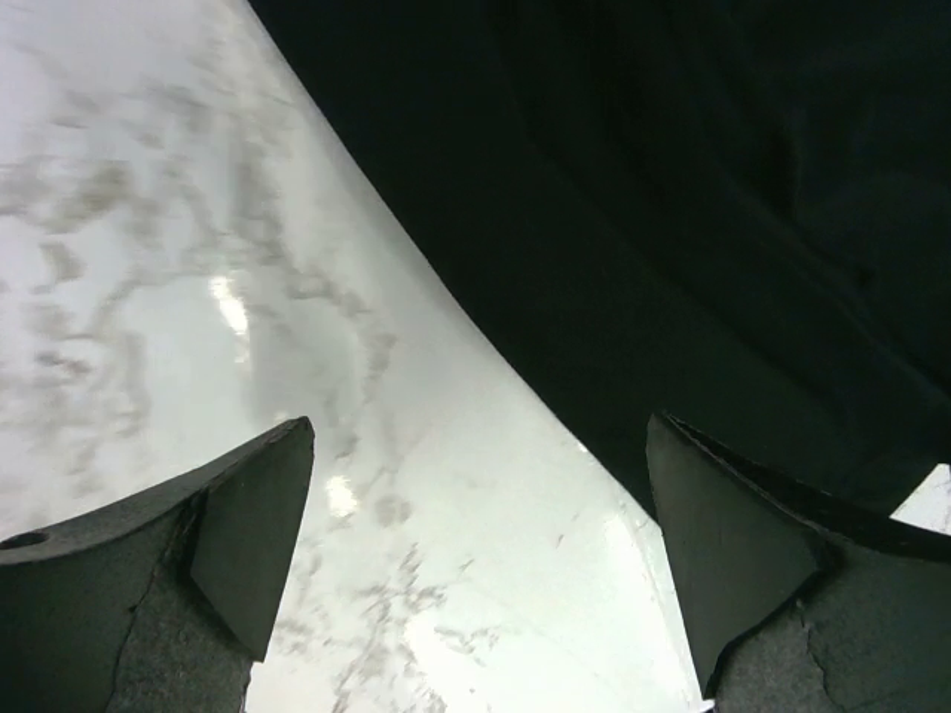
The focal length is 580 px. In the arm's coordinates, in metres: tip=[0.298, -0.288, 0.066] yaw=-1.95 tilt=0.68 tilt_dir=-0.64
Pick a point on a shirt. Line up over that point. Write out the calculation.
Shirt: at (713, 193)
Going straight down, the gripper lands at: (446, 380)
Offset right in the image ≈ 0.091 m
Offset up in the image ≈ 0.062 m
Image right, in the arm's axes = (cos(yaw), sin(yaw)) = (cos(-1.95), sin(-1.95)) = (-0.370, -0.929)
Image up, in the arm's axes = (-sin(yaw), cos(yaw)) = (0.929, -0.370)
Move = offset right × image right + offset up × image up = 0.091 × (-0.370, -0.929) + 0.062 × (0.929, -0.370) = (0.024, -0.107) m
Goal = tip + move = (0.298, -0.288) + (0.024, -0.107) = (0.322, -0.395) m
Distance to move = √(0.024² + (-0.107)²) = 0.110 m
Lined up to begin with (within 0.02 m)? 0.110 ≥ 0.02, so no
